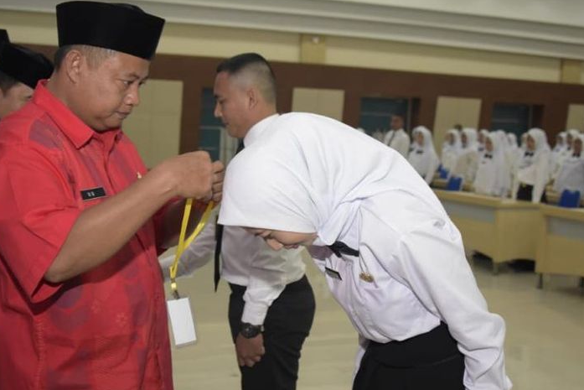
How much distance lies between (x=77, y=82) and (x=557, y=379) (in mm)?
3999

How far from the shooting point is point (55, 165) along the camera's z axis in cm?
135

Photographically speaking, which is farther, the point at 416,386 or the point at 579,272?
the point at 579,272

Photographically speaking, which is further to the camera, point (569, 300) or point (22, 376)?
point (569, 300)

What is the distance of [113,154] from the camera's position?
5.42 feet

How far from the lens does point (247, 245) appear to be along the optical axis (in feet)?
8.05

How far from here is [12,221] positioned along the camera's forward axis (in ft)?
4.10

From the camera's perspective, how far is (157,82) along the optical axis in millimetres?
12964

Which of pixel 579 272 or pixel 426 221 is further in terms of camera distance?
pixel 579 272

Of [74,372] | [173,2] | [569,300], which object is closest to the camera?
[74,372]

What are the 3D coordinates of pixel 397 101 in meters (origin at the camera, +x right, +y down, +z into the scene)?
(2.48, -2.19, 15.75)

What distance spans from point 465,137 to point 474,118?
1.76m

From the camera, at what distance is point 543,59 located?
16050 millimetres

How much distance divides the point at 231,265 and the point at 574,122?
16.1 metres

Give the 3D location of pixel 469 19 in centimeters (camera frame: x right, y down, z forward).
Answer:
(386, -381, 1458)

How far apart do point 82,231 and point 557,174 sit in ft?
39.2

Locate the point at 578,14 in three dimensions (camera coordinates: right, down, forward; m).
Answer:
(6.44, -4.05, 15.09)

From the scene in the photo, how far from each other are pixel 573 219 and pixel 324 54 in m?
8.19

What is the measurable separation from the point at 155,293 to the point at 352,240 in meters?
0.48

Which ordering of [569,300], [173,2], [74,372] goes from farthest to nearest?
[173,2] → [569,300] → [74,372]

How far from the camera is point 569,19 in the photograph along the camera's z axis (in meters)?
15.0

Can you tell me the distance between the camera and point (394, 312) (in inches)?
60.5

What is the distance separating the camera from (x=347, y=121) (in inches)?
582
